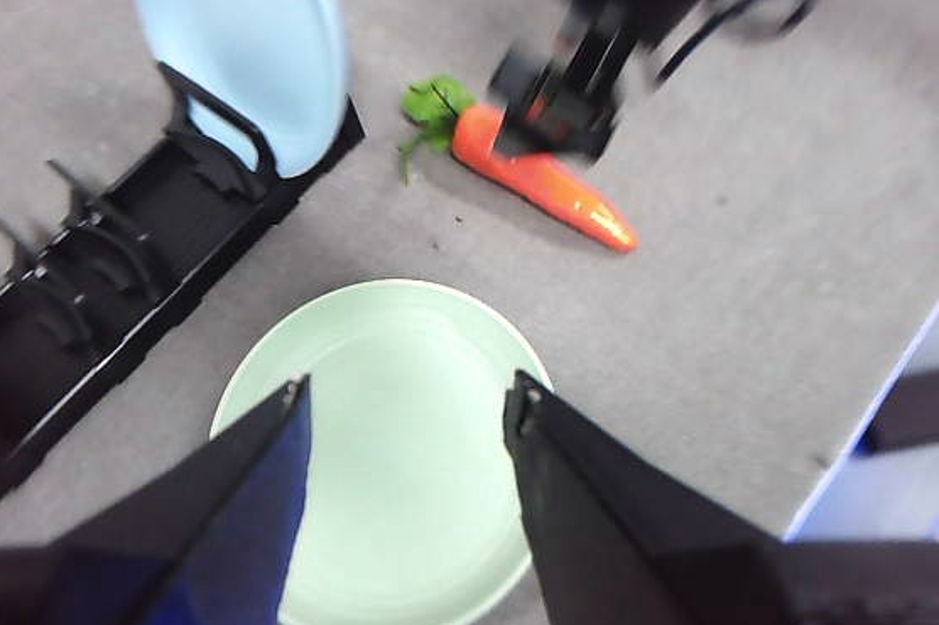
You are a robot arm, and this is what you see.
From the camera's view, if a tape measure were pulled out from the carrot @ (551, 183) to reach the gripper, which way would it extend, right or left? Answer: left
Gripper shoves the carrot @ (551, 183) sideways, camera view: which way does it go, left or right? Answer: right
